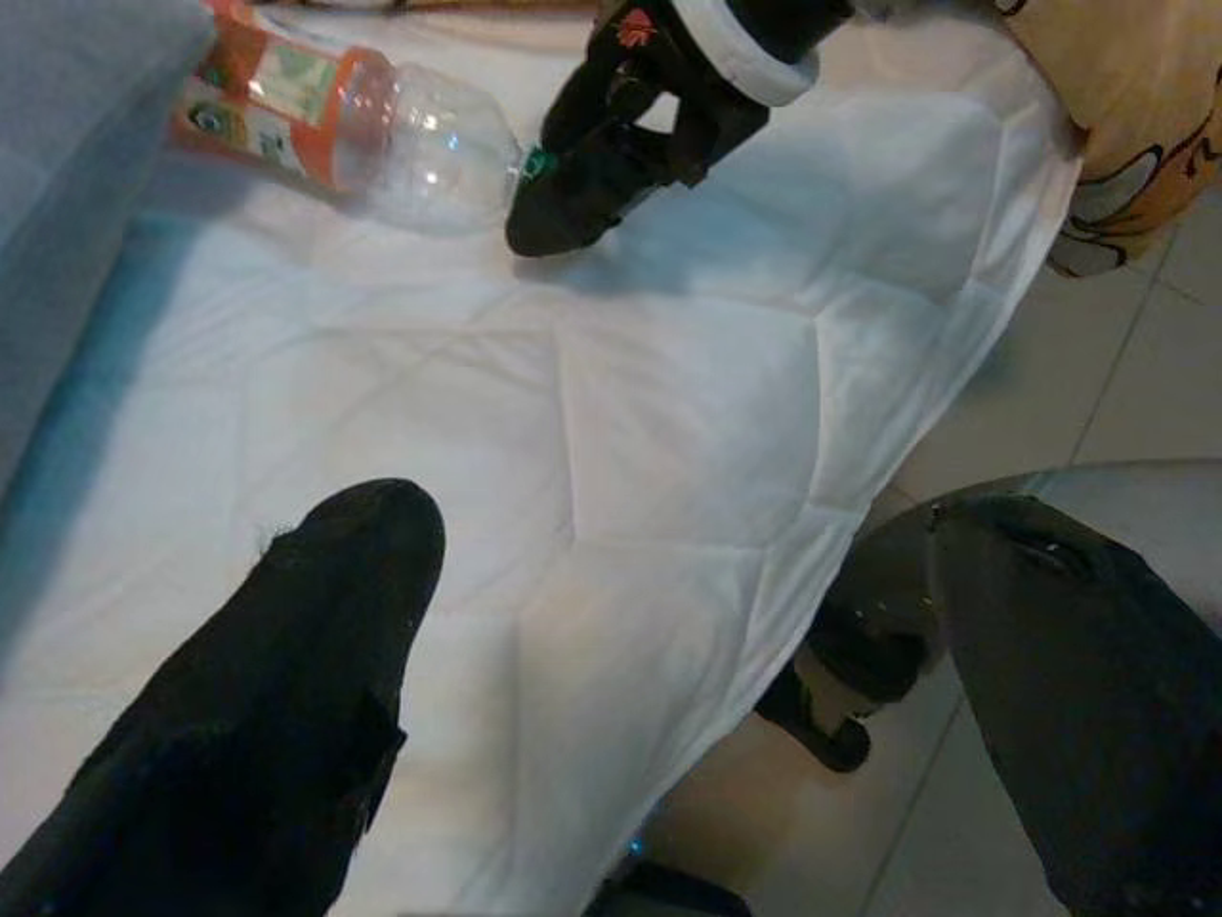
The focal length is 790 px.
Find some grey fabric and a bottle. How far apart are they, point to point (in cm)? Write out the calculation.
Grey fabric: at (90, 71), depth ≈ 22.2 cm
Bottle: at (409, 144), depth ≈ 30.3 cm
Offset in the image plane ≈ 7.0 cm
Depth offset = 30.3 − 22.2 = 8.1 cm
Distance = √(offset in the image plane² + depth offset²) = √(7.0² + 8.1²) = 10.7 cm
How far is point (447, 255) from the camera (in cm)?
29.4
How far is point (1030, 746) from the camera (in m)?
0.077
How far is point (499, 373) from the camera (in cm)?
27.9
